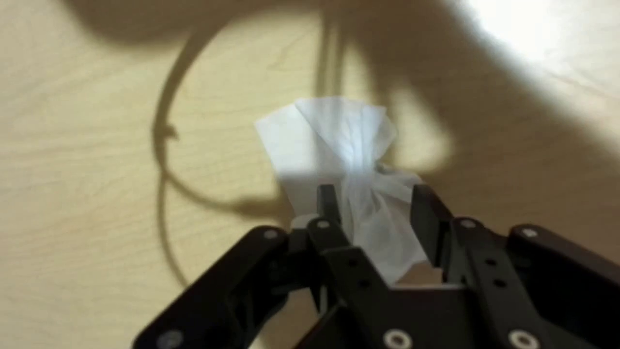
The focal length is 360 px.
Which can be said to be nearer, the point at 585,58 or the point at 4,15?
the point at 585,58

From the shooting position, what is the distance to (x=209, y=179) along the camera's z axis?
0.748ft

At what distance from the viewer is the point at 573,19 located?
160mm

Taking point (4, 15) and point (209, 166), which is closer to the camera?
point (209, 166)

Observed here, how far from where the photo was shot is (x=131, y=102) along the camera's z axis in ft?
0.779

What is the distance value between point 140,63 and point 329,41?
0.127 m

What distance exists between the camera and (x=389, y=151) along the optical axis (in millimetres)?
191

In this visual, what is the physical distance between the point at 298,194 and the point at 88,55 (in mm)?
175

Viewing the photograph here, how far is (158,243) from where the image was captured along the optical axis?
248 millimetres

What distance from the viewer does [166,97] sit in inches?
9.03

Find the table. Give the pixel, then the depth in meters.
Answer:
(97, 203), 0.260 meters

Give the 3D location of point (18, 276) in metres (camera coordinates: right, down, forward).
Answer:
(-0.246, 0.085, 0.299)

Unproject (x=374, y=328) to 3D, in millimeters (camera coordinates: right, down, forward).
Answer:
(13, 31, 71)

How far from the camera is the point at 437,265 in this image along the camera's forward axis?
0.140m

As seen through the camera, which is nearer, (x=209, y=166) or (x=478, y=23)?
(x=478, y=23)

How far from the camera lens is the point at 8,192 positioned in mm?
287

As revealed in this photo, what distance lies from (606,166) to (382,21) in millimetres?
127

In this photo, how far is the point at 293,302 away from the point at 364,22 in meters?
0.168
